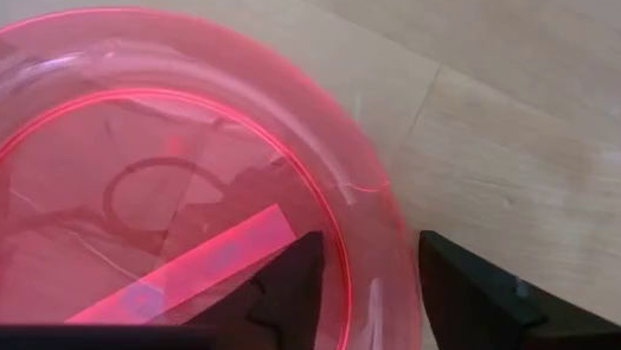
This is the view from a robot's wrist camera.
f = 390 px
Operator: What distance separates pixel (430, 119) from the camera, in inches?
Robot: 4.1 inches
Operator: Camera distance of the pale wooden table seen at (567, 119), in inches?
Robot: 4.0 inches
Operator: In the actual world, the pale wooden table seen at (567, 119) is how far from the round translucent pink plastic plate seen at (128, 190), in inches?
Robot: 4.8 inches
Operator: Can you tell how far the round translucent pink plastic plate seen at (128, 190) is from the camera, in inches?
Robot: 4.2 inches
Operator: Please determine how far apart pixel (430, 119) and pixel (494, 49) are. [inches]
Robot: 1.0 inches
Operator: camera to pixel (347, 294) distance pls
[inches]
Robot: 4.2 inches
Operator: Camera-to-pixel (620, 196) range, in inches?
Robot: 4.0 inches
